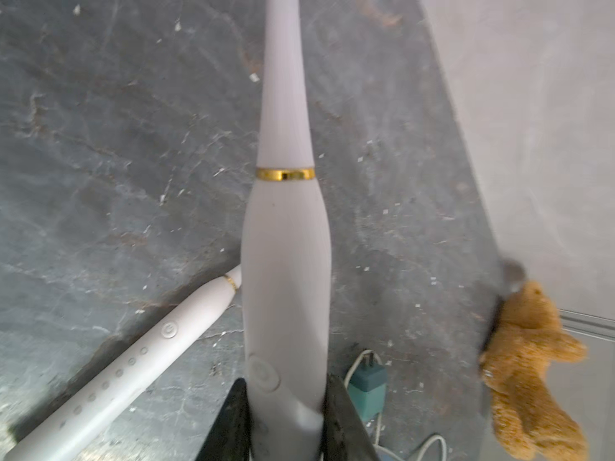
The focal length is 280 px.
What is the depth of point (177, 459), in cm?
19.9
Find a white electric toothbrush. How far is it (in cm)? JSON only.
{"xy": [39, 457], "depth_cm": 13.6}
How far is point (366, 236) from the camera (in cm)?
31.6
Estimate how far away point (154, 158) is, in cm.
17.8
